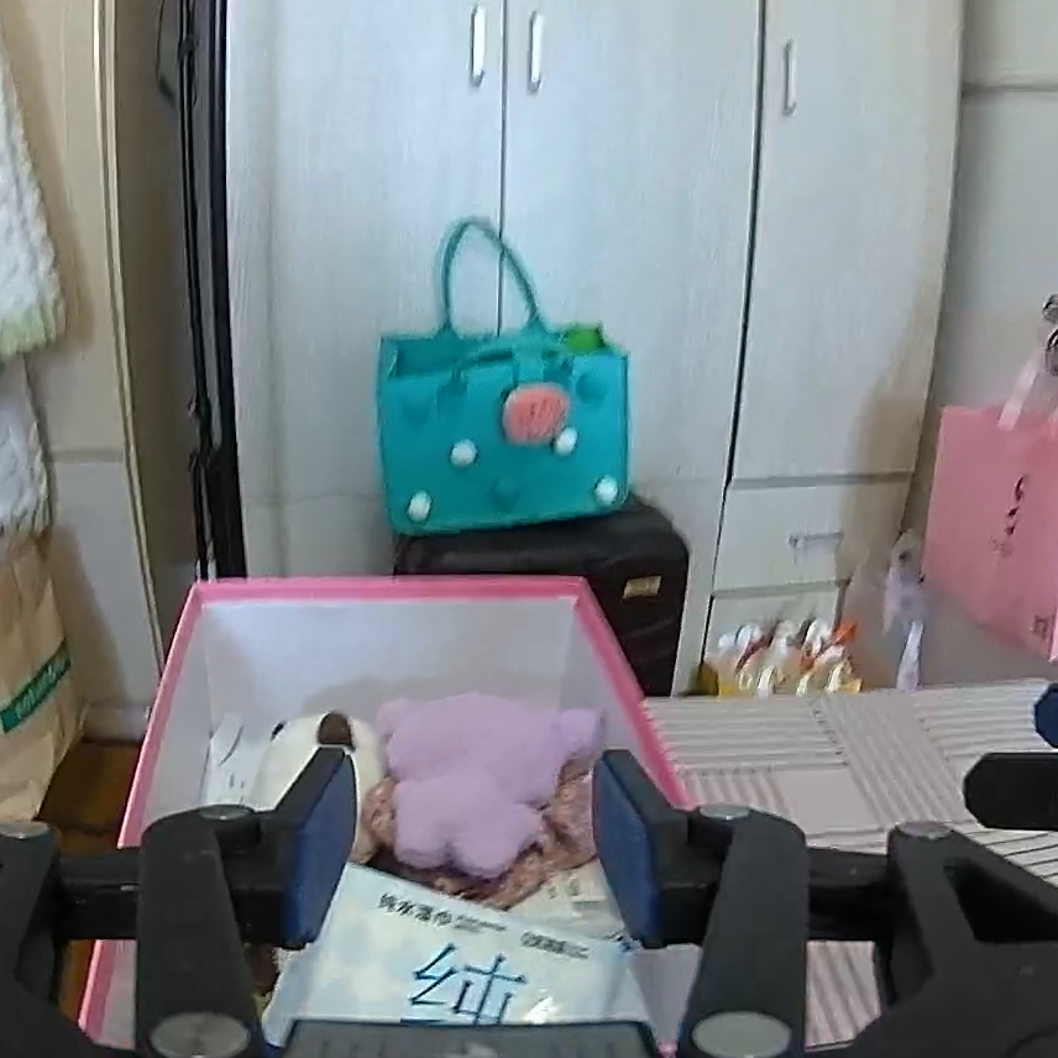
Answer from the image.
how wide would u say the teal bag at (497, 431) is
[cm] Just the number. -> 29.1
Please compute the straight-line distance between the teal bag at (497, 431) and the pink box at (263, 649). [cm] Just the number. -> 62.1
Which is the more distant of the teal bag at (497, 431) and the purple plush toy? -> teal bag
